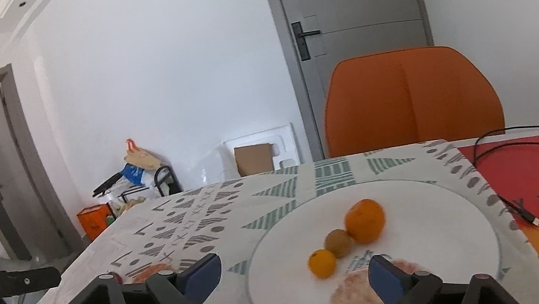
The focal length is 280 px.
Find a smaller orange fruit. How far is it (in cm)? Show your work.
Location: (321, 262)
Edge pixels: (312, 253), (332, 273)
Size in pixels = √((332 − 312)² + (273 − 253)²) = 28 px
Physical size ≈ 2.5 cm
Depth = focal length × physical size / size in pixels = 280 × 2.5 / 28 = 25.0 cm
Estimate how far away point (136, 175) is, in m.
1.691
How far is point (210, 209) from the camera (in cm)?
43.6
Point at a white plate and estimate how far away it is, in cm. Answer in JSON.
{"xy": [434, 228], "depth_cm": 22.9}
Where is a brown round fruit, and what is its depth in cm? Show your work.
Location: (337, 242)
Edge pixels: (328, 234), (350, 251)
Size in pixels = √((350 − 328)² + (251 − 234)²) = 28 px
Physical size ≈ 2.5 cm
Depth = focal length × physical size / size in pixels = 280 × 2.5 / 28 = 25.0 cm
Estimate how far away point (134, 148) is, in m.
1.785
